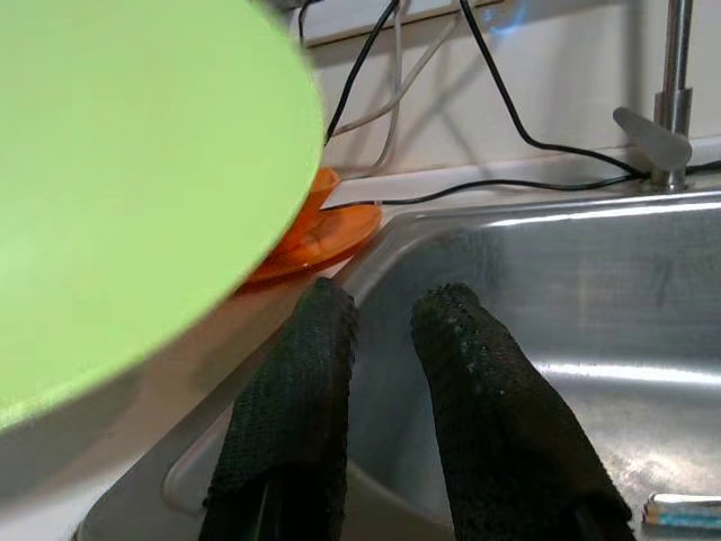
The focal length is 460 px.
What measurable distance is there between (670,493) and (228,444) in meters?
0.394

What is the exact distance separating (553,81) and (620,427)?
1.145 ft

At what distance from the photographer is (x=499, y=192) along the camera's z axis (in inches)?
20.25

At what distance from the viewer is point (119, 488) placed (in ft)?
0.513

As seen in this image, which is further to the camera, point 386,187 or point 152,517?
point 386,187

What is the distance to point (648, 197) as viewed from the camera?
40.3 cm

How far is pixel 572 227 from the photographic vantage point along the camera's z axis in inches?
16.41

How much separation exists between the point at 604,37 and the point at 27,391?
53.6cm

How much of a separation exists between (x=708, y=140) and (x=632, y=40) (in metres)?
0.126

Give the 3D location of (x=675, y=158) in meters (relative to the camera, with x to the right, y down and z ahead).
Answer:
(0.271, -0.091, 0.383)

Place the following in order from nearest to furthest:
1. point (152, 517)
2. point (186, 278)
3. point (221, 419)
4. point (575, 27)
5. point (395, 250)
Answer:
point (186, 278), point (152, 517), point (221, 419), point (395, 250), point (575, 27)

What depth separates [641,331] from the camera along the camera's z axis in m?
0.422

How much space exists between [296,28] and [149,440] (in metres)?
0.470

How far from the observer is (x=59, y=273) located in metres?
0.119

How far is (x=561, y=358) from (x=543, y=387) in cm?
42.6

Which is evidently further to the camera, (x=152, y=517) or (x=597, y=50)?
(x=597, y=50)

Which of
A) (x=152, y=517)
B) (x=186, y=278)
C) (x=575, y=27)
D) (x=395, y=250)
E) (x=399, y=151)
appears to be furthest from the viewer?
(x=399, y=151)

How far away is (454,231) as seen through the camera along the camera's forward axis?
0.434 meters

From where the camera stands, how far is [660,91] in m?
0.445

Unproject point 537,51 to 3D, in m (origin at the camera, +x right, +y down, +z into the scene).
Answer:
(0.187, -0.225, 0.469)

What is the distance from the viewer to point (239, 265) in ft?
0.423

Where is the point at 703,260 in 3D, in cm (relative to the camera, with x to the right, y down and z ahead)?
(30.1, -0.3, 39.0)

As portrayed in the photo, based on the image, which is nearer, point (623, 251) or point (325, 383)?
point (325, 383)
